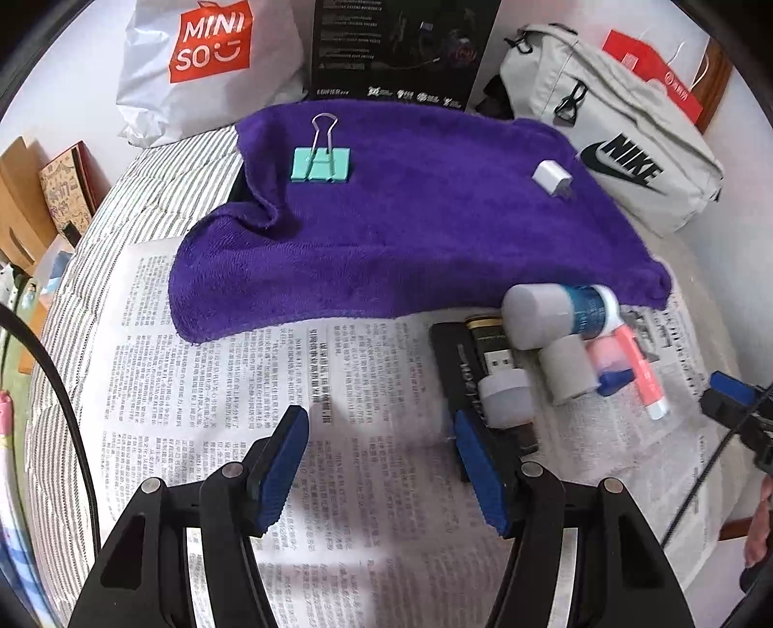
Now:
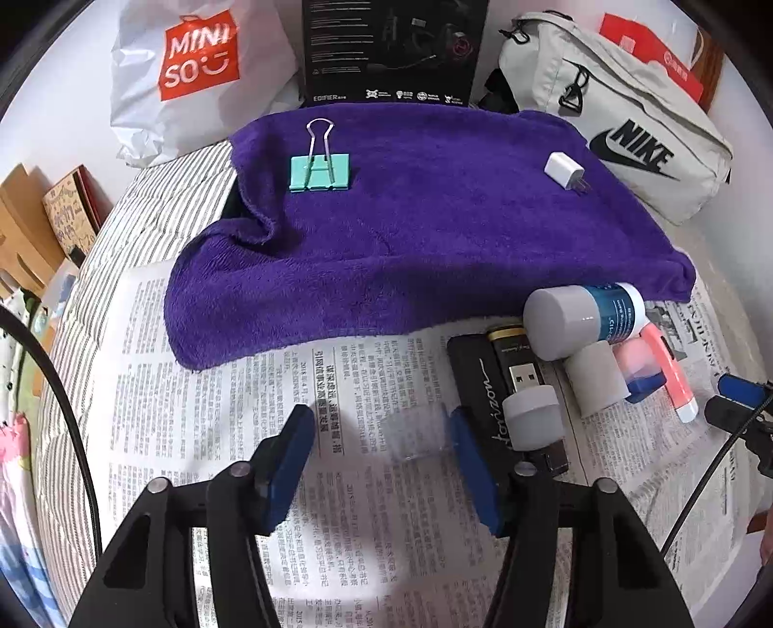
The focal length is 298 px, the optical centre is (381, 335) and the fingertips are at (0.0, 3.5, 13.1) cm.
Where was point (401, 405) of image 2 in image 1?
[387, 382]
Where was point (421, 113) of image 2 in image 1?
[419, 114]
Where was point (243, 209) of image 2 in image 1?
[247, 195]
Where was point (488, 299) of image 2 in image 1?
[470, 291]
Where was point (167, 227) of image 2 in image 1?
[169, 207]
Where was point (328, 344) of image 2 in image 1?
[322, 323]
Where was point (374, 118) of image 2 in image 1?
[375, 116]
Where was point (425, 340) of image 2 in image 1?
[410, 324]
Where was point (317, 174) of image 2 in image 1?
[318, 166]
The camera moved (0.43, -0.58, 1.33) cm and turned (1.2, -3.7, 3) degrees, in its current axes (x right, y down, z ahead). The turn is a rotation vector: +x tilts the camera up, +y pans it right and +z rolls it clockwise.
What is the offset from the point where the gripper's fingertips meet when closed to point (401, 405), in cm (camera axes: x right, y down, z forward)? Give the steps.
Match in image 1: (387, 382)
Lens distortion: too large to triangulate
Depth by eye ≈ 12.9 cm
Right of the camera = (x - centre x) * depth / focal length = (401 - 381) * 12.9 / 298 = 0.9 cm
Down from the camera = (y - centre y) * depth / focal length = (405 - 335) * 12.9 / 298 = 3.0 cm
Offset = (right, down, depth) - fingertips = (0.9, 3.0, 12.9) - (0.0, 3.5, 13.1) = (0.9, -0.5, -0.2) cm
Is that point where the fingertips would close? yes
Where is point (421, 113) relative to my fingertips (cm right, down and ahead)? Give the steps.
Match in image 1: (419, 114)
Lens distortion: too large to triangulate
Depth by eye ≈ 22.0 cm
Right of the camera ≈ 3.7 cm
Down from the camera ≈ -20.9 cm
Offset = (right, down, depth) - fingertips = (3.7, -20.9, 22.0) - (0.0, 3.5, 13.1) = (3.7, -24.4, 8.9) cm
Is that point where the fingertips would close? no
